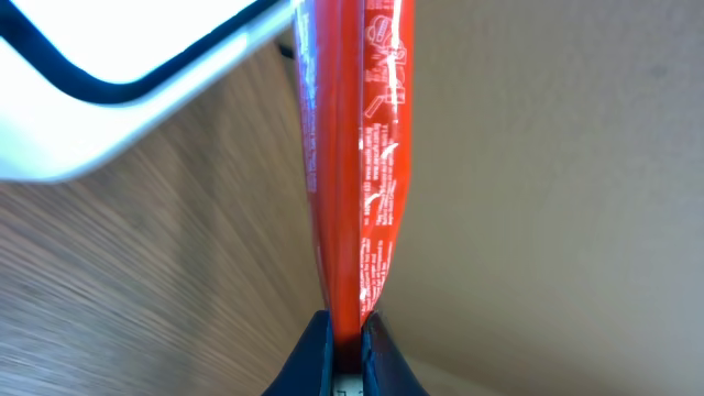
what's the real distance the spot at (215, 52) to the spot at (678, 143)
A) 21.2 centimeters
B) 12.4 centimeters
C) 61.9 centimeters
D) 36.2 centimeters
A
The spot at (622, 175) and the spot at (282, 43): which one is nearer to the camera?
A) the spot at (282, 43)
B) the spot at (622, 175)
B
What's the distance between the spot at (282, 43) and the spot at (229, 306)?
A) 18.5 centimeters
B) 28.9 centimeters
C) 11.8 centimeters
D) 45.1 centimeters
A
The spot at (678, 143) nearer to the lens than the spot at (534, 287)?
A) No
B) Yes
B
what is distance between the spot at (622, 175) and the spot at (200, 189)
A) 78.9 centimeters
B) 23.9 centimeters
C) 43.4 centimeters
B
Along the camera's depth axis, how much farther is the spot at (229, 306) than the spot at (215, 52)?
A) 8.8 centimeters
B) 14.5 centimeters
B
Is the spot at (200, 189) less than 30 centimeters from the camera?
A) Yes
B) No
A
